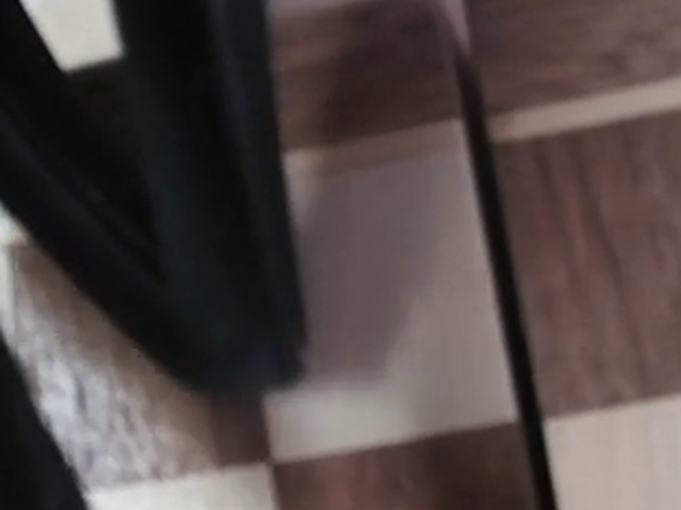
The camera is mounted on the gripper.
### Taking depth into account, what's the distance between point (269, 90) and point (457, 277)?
Close to 3.2 cm.

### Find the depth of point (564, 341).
Approximately 11.7 cm.

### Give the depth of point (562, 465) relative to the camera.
It's roughly 11.5 cm from the lens.

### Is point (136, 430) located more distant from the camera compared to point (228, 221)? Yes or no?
Yes

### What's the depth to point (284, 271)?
It's roughly 10.7 cm from the lens.

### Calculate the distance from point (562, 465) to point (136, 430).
Approximately 4.8 cm.

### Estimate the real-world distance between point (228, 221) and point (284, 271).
Looks like 0.7 cm.

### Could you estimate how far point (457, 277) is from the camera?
About 12.0 cm from the camera.

